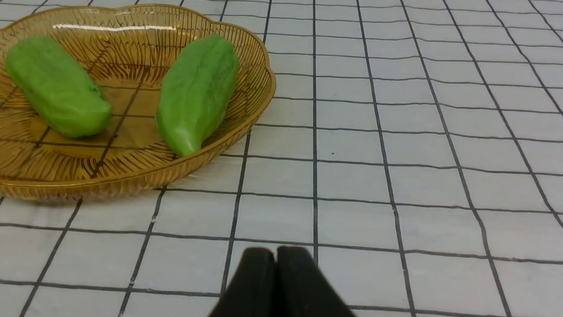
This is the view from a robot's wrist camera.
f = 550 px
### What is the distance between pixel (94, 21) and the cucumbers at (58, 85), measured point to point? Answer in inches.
They're about 5.4 inches apart.

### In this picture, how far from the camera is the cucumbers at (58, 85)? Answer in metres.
Somewhere near 0.357 metres.

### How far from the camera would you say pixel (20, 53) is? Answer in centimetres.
The depth is 38.7 centimetres.

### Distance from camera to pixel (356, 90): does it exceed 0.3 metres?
Yes

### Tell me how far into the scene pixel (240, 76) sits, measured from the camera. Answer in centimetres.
That's 43.8 centimetres.

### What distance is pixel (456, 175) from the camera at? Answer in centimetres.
It's about 37.4 centimetres away.

